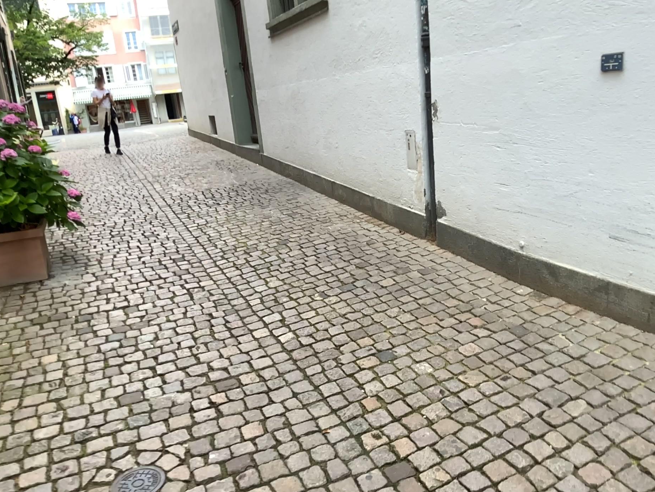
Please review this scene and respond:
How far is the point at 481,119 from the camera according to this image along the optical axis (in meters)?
3.38

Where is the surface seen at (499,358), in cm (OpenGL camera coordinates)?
(79, -51, -257)

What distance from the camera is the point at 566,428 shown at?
2083 millimetres

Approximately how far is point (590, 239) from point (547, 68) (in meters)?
0.88

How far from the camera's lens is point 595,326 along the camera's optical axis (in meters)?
2.73

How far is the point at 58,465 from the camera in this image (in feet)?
7.02

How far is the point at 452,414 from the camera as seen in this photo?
7.36ft

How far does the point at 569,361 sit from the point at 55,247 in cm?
427

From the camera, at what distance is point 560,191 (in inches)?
115

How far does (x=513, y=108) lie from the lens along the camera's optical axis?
10.2 ft

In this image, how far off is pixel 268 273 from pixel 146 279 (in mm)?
899

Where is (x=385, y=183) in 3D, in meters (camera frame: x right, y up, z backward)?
(0.49, 0.53, -4.73)

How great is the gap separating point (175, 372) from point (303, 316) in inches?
32.0

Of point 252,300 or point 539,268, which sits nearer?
point 539,268

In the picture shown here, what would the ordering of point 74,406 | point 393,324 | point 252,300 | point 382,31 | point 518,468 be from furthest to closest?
1. point 382,31
2. point 252,300
3. point 393,324
4. point 74,406
5. point 518,468

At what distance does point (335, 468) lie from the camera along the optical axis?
2047mm

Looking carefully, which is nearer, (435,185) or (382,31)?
(435,185)

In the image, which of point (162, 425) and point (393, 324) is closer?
point (162, 425)

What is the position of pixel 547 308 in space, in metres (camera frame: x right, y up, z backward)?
(1.16, -0.33, -2.97)

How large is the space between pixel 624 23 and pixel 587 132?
0.50 metres

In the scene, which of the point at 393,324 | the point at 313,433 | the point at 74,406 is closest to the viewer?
the point at 313,433

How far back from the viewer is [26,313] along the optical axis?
3.61m

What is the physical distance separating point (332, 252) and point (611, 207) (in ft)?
6.79
